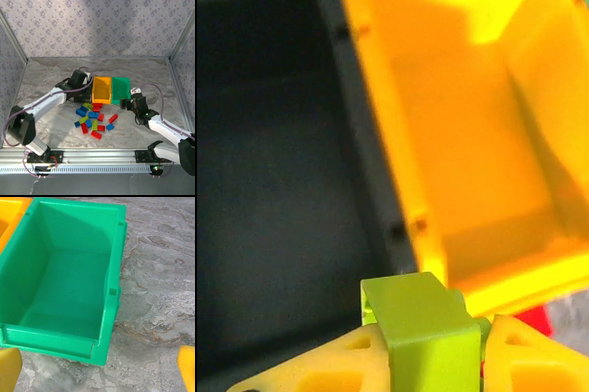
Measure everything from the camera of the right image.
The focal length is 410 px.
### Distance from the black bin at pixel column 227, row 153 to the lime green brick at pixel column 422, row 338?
Roughly 19.9cm.

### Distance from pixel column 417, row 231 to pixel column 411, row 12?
Roughly 12.4cm.

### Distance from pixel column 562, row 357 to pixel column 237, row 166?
Roughly 20.8cm.

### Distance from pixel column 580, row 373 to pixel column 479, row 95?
Roughly 22.0cm.

